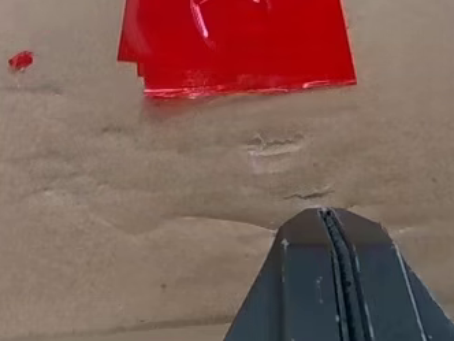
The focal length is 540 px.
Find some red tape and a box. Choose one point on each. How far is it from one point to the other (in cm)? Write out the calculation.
Red tape: pixel (234, 13), depth ≈ 12.0 cm
Box: pixel (82, 217), depth ≈ 10.8 cm
Offset in the image plane ≈ 5.3 cm
Depth offset = 12.0 - 10.8 = 1.2 cm
Distance = √(offset in the image plane² + depth offset²) = √(5.3² + 1.2²) = 5.4 cm
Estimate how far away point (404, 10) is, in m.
0.117
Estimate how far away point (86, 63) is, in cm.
11.9
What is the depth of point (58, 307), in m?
0.100
